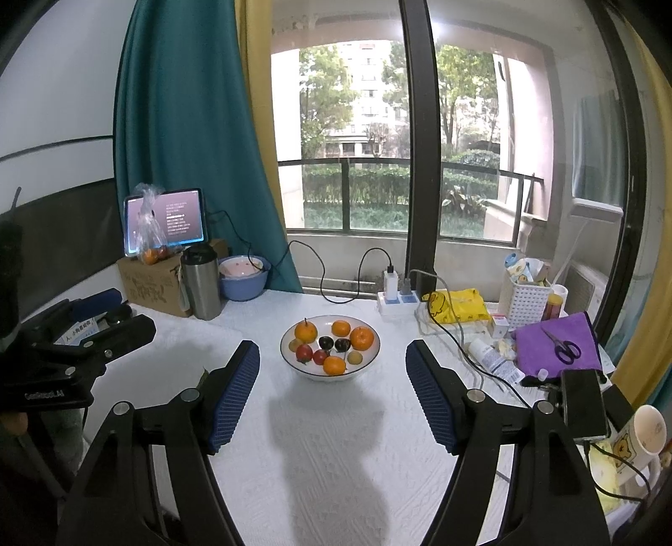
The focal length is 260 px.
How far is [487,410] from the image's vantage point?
6.9 centimetres

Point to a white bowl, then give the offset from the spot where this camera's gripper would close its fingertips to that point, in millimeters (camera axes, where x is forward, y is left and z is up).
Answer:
(368, 357), offset (298, -61, -106)

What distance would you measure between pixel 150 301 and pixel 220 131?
490 millimetres

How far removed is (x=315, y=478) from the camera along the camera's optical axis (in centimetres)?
23.7

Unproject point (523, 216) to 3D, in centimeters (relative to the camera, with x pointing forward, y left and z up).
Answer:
(163.7, -155.3, 46.6)

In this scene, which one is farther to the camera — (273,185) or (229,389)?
(273,185)

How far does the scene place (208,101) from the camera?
1.727 feet

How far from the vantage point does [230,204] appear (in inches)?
26.98

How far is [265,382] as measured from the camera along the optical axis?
15.41 inches

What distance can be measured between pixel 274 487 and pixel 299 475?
0.117 feet

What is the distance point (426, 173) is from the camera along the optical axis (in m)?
0.56

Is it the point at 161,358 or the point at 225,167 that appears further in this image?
the point at 225,167

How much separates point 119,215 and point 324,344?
2.201 ft

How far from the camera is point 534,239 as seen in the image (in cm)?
158.3

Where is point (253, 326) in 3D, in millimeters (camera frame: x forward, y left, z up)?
(538, 172, -112)

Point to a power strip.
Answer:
(397, 300)

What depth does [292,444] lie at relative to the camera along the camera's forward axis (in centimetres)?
28.4

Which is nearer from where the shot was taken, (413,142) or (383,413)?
(383,413)

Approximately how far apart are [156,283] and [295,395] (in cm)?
43.8

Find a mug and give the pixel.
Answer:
(649, 431)
